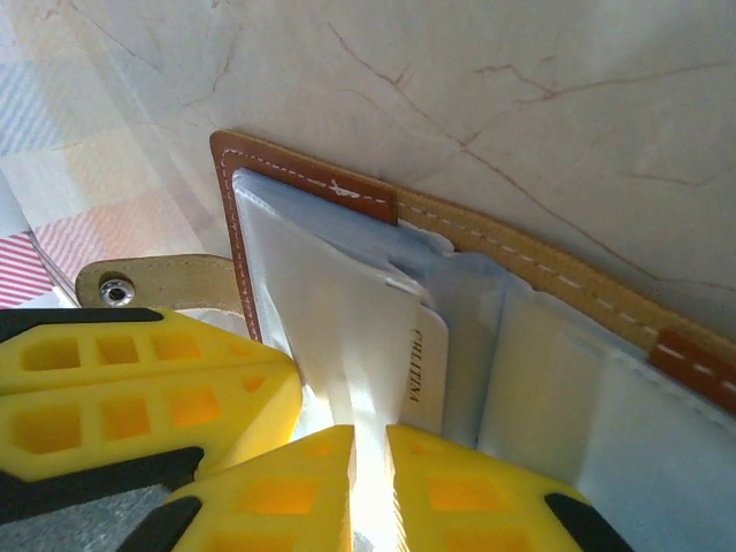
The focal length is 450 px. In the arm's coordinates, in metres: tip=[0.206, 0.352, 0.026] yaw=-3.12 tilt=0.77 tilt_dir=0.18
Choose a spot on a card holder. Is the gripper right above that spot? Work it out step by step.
Card holder: pixel (311, 184)
Spot straight below the gripper: (384, 435)
Offset right in the picture ~ -0.026 m
Offset up in the picture ~ 0.048 m
Picture right, in the arm's axes = (cos(yaw), sin(yaw)) = (cos(-3.12), sin(-3.12)) = (-1.000, -0.022)
Picture up, in the arm's axes = (-sin(yaw), cos(yaw)) = (0.022, -1.000)
Move = offset right * picture right + offset up * picture up = -0.026 * (-1.000, -0.022) + 0.048 * (0.022, -1.000) = (0.027, -0.047) m
Target = tip + move = (0.206, 0.352) + (0.027, -0.047) = (0.233, 0.305) m
Length of the move = sqrt(0.027**2 + (-0.047)**2) = 0.054 m
Lined up (within 0.02 m)? 0.054 >= 0.02, so no
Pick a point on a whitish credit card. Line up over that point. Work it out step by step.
Whitish credit card: pixel (423, 368)
Spot straight below the gripper: (384, 435)
Offset right in the picture ~ 0.009 m
Offset up in the picture ~ 0.025 m
Picture right, in the arm's axes = (cos(yaw), sin(yaw)) = (cos(-3.12), sin(-3.12)) = (-1.000, -0.022)
Picture up, in the arm's axes = (-sin(yaw), cos(yaw)) = (0.022, -1.000)
Move = offset right * picture right + offset up * picture up = 0.009 * (-1.000, -0.022) + 0.025 * (0.022, -1.000) = (-0.008, -0.025) m
Target = tip + move = (0.206, 0.352) + (-0.008, -0.025) = (0.198, 0.327) m
Length of the move = sqrt((-0.008)**2 + (-0.025)**2) = 0.026 m
Lined up already (within 0.02 m)? 0.026 >= 0.02, so no
